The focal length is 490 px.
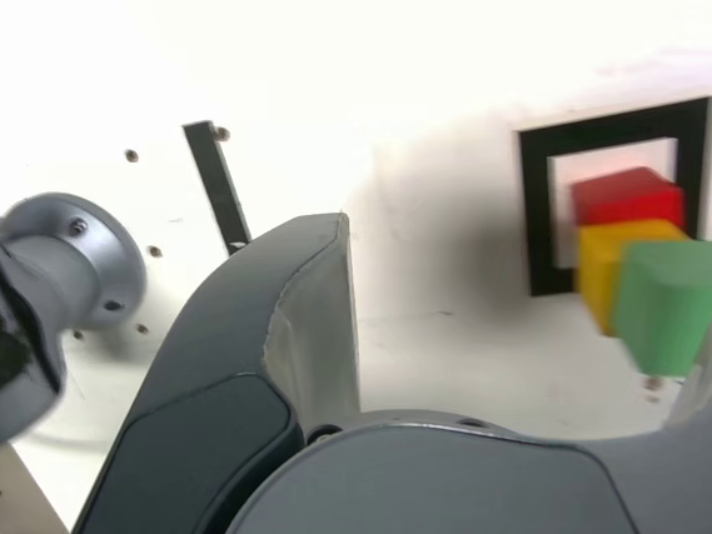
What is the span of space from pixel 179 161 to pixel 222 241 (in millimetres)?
58

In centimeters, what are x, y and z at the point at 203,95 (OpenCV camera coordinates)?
(-8.9, -10.0, 28.2)

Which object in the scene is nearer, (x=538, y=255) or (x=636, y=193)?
(x=636, y=193)

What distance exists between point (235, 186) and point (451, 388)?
0.205 meters

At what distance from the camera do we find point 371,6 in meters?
0.251

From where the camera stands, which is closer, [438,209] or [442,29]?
[442,29]

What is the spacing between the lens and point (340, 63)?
265 millimetres

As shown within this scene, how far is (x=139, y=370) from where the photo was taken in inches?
15.15

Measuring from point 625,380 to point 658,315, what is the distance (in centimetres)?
17.3

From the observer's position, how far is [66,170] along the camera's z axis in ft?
1.029

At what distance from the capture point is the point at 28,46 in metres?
0.281

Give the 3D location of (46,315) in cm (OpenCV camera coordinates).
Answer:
(-17.7, 2.8, 27.4)

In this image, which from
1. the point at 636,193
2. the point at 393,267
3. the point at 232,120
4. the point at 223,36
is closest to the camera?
the point at 636,193

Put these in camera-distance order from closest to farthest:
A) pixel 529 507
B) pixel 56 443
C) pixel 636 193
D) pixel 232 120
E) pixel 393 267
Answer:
1. pixel 529 507
2. pixel 636 193
3. pixel 232 120
4. pixel 393 267
5. pixel 56 443

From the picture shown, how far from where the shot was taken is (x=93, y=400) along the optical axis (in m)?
0.407

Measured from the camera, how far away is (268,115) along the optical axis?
283 mm

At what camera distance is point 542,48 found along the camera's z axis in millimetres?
250

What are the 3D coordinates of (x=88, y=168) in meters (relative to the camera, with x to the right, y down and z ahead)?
(-0.175, -0.064, 0.311)

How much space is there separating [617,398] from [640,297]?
6.91 inches

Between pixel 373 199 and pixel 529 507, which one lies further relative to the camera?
pixel 373 199

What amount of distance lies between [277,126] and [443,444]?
25.6cm

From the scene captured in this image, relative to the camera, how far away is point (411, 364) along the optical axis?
34.8 cm

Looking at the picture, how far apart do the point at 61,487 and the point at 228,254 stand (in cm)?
33.1
